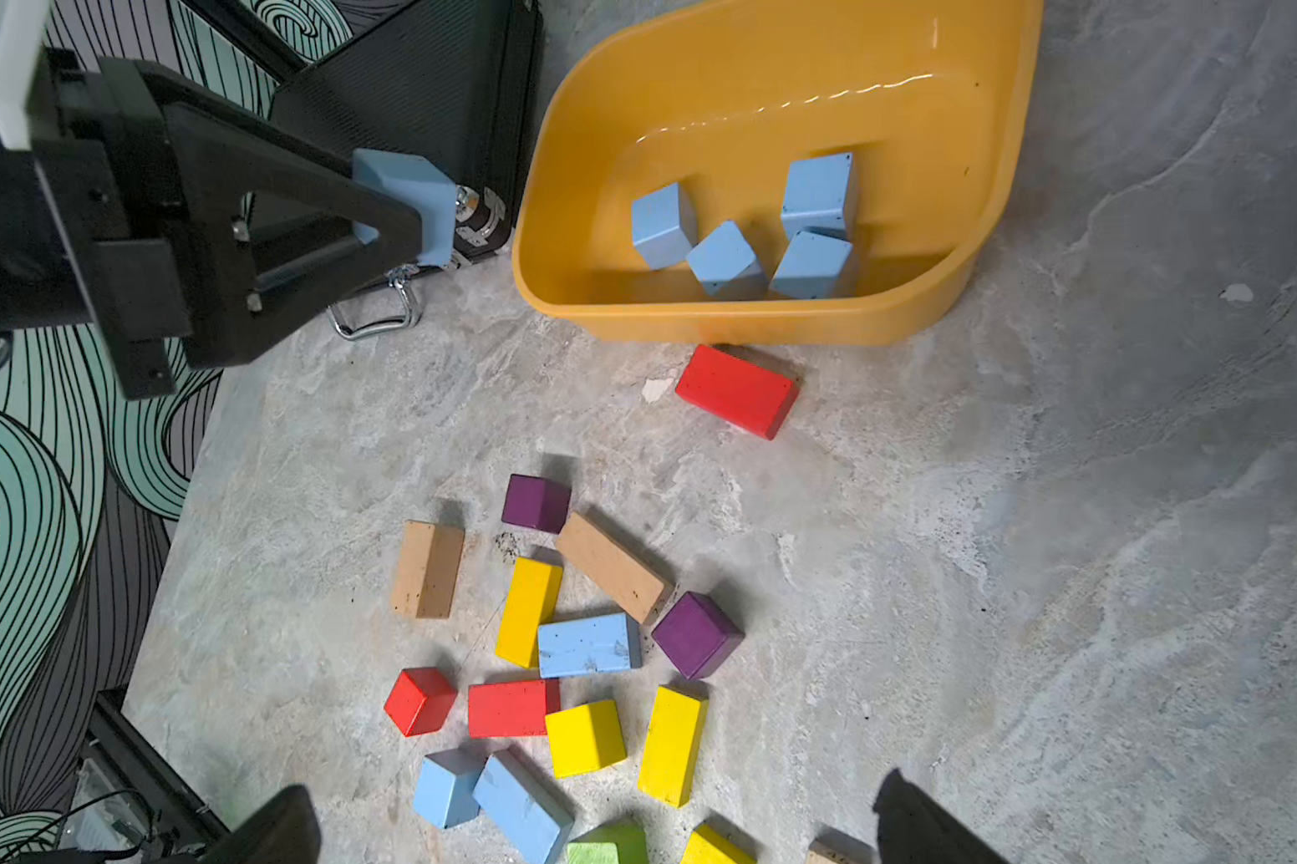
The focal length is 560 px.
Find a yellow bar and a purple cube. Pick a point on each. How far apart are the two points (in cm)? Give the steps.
Yellow bar: at (532, 593), depth ≈ 34.6 cm
Purple cube: at (694, 632), depth ≈ 27.5 cm
Offset in the image plane ≈ 8.5 cm
Depth offset = 34.6 - 27.5 = 7.1 cm
Straight-line distance = √(offset in the image plane² + depth offset²) = √(8.5² + 7.1²) = 11.1 cm
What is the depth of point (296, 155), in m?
0.177
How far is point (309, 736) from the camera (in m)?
0.438
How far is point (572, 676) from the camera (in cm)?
33.5
